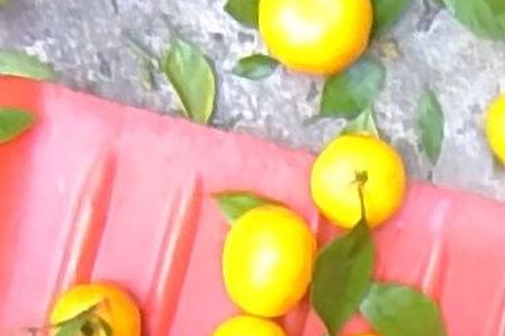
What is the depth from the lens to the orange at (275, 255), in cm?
52.1
